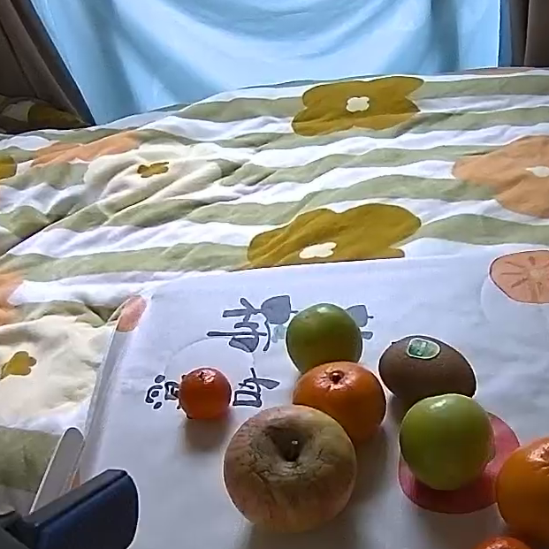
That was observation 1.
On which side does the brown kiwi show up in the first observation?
right
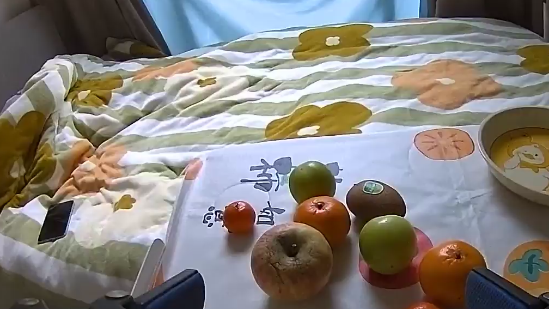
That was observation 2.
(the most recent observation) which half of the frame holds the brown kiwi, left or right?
right
